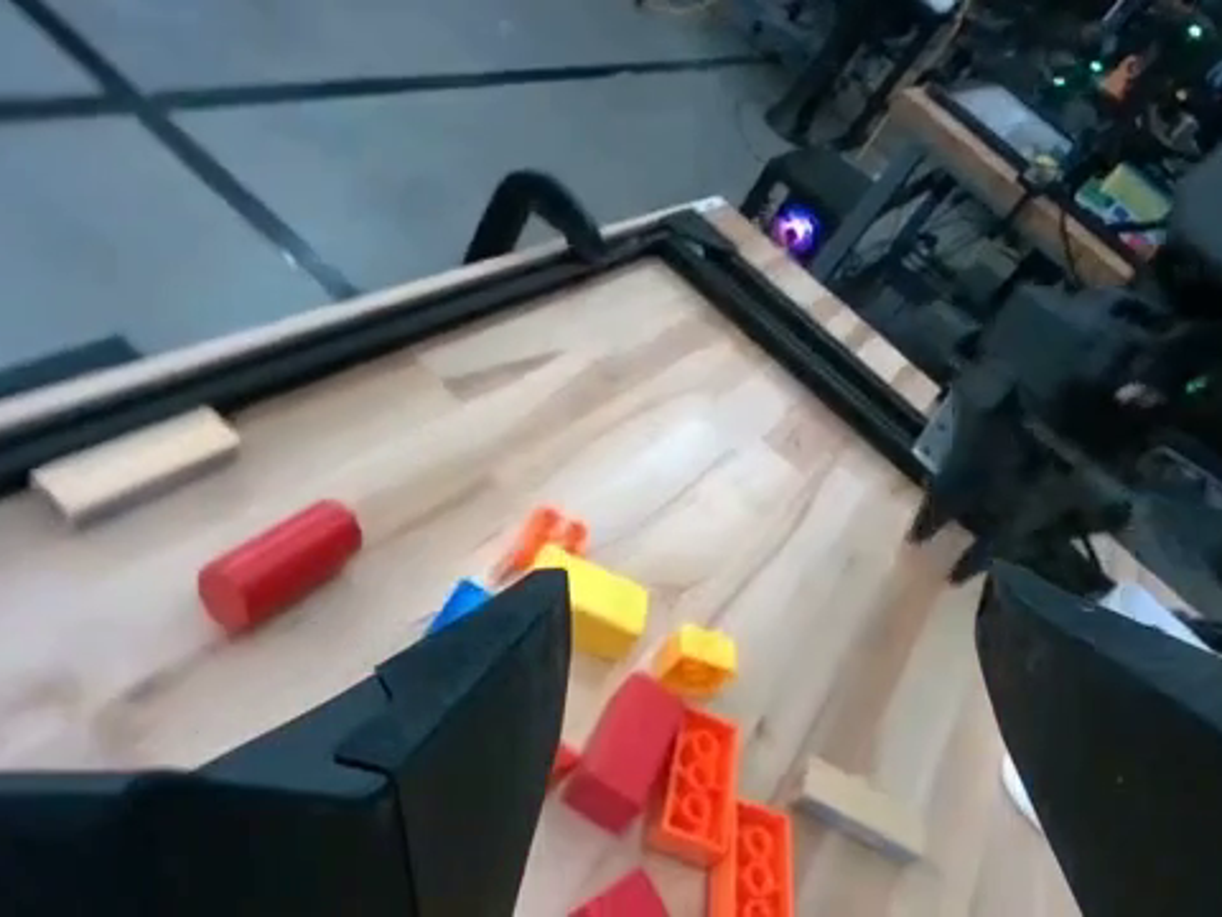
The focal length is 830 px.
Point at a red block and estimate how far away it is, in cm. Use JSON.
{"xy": [604, 793], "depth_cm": 34.9}
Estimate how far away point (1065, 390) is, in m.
0.355
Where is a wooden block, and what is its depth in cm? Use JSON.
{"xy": [136, 467], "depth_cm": 34.4}
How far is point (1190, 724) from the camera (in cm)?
6.6
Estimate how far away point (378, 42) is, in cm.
266.2
